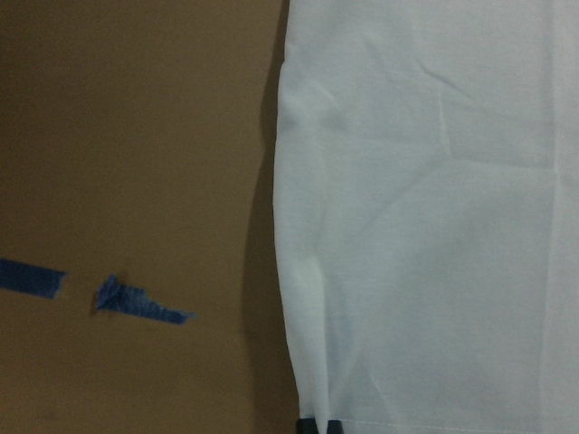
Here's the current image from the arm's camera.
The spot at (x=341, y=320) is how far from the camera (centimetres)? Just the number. 17.1
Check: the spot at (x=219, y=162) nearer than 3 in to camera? no
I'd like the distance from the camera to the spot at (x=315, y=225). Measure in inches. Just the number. 6.8
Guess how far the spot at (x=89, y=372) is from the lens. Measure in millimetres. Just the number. 151
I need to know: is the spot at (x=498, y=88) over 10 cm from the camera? yes
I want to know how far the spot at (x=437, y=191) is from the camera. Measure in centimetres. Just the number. 18.8
